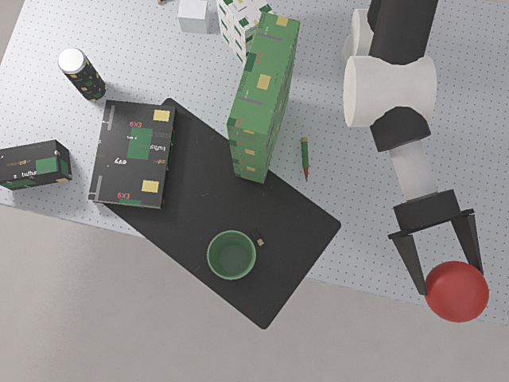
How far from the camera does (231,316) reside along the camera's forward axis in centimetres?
159.2

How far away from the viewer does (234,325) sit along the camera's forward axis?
158.6cm

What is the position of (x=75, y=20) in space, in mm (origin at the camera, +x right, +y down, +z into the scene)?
(-388, -371, 1074)

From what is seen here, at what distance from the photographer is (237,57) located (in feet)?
3.442

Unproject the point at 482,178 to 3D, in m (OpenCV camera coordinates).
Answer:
(0.458, -0.025, 0.993)

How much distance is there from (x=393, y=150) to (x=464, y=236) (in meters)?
0.141

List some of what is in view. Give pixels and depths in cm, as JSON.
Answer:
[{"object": "can", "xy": [82, 73], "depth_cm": 91.9}, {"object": "book", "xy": [134, 154], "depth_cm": 97.8}]

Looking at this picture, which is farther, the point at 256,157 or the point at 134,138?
the point at 134,138

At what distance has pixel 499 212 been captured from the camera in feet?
3.211

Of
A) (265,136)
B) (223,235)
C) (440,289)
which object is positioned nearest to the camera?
(440,289)

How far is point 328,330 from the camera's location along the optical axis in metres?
1.581

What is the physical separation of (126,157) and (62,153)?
0.124 m

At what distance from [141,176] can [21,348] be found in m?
0.959

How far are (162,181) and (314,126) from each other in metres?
0.328

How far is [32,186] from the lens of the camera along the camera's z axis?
990mm

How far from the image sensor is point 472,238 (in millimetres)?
605

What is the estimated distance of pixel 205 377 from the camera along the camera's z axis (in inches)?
61.11

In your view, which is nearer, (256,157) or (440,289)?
(440,289)
